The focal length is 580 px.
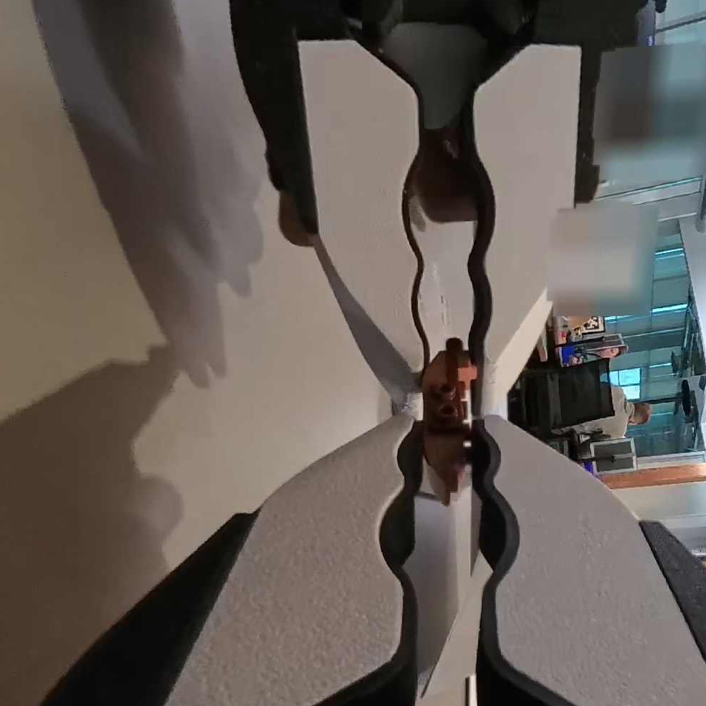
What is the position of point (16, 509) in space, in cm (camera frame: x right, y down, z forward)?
(-7.1, 3.6, 13.5)

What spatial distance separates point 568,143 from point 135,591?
159 millimetres

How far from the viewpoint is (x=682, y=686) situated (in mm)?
57

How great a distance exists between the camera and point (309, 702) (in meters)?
0.062

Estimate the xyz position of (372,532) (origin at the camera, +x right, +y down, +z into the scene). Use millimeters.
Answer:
(3, 29, 88)

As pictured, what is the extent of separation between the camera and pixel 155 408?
0.585ft

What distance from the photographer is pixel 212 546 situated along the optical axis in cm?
8.9

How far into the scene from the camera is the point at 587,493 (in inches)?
3.68

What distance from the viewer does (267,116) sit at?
15.0cm

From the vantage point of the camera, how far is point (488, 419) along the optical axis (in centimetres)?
11.9

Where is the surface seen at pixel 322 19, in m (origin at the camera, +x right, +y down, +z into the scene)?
(-0.004, -0.071, 0.148)

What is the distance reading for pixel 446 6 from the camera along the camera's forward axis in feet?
0.500

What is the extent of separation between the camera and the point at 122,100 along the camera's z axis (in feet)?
0.647
